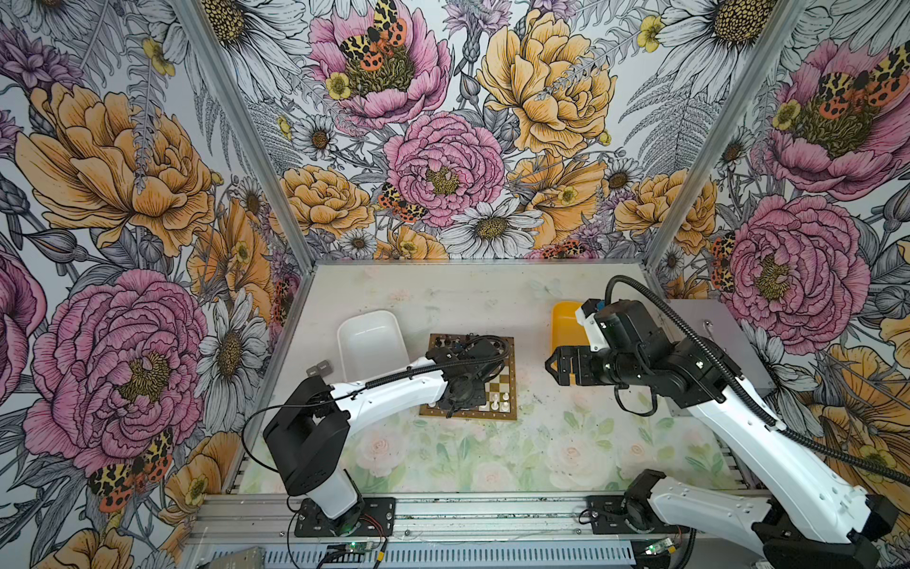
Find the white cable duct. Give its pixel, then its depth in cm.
(597, 556), 71.3 cm
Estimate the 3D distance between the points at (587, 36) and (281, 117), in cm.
75.9
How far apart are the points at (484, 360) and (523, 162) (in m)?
0.621
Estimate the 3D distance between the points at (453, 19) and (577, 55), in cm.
28.9
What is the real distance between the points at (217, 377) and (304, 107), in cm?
68.2
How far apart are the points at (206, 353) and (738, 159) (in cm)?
133.1
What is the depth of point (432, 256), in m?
1.278
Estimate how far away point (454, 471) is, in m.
0.811
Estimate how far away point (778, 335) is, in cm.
78.6
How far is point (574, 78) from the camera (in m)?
0.858
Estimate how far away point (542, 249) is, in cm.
127.1
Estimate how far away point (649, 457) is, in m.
0.837
